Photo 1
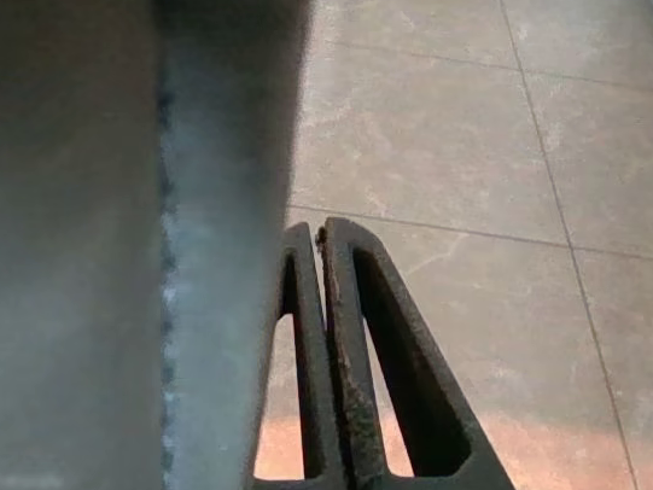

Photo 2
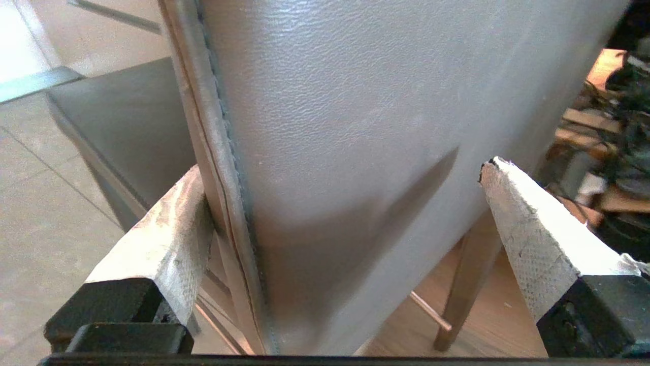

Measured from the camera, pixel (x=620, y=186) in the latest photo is 0.7 meters away.
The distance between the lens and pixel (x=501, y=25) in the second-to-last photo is 1.9 meters.
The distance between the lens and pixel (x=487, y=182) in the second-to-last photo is 1.5 meters.
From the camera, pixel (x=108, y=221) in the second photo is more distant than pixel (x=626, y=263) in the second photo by 0.9 meters.
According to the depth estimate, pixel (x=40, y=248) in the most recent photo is 0.9 meters from the camera.
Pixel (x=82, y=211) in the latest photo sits 1.0 meters from the camera.
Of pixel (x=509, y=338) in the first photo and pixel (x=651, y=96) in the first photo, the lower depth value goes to pixel (x=509, y=338) in the first photo.
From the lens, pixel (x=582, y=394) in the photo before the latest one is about 1.1 meters away.
